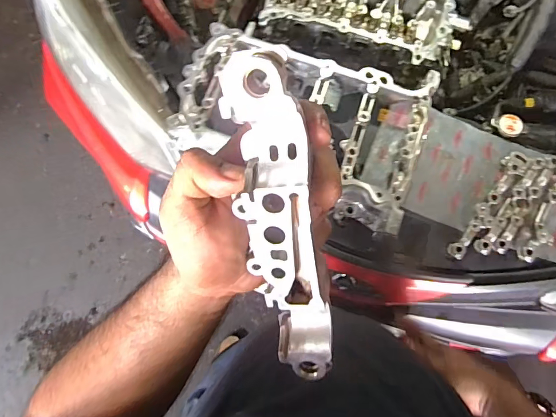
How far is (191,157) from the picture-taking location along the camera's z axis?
19.8cm

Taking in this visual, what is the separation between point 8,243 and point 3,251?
0.04 metres

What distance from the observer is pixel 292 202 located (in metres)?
0.18

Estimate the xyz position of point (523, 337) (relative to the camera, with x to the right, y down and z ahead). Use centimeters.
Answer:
(65.3, 34.3, 103.0)

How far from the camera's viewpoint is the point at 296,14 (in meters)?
0.84

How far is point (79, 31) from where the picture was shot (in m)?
0.68

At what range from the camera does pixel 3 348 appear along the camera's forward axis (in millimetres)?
1557

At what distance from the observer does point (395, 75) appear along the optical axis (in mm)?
939

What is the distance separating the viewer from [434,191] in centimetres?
65.5

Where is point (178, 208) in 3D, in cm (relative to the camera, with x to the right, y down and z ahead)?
(-5.2, 0.0, 20.2)

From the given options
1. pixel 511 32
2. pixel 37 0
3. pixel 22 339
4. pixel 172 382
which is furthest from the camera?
pixel 22 339

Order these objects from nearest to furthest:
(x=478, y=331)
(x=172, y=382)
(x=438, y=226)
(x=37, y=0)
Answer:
(x=172, y=382), (x=438, y=226), (x=37, y=0), (x=478, y=331)

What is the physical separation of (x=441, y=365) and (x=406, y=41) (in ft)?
2.21

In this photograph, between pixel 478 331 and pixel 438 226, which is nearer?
pixel 438 226

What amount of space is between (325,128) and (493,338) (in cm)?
110.4

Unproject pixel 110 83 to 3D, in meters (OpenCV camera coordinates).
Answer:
(-0.308, -0.230, 0.712)

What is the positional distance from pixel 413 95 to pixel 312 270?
1.705 feet

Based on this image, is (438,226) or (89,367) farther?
(438,226)

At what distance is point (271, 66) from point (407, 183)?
0.49 m

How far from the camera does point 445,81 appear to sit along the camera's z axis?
39.45 inches

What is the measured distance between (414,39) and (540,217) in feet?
1.47

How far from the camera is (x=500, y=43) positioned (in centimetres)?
96.4

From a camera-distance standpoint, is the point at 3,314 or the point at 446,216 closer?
the point at 446,216
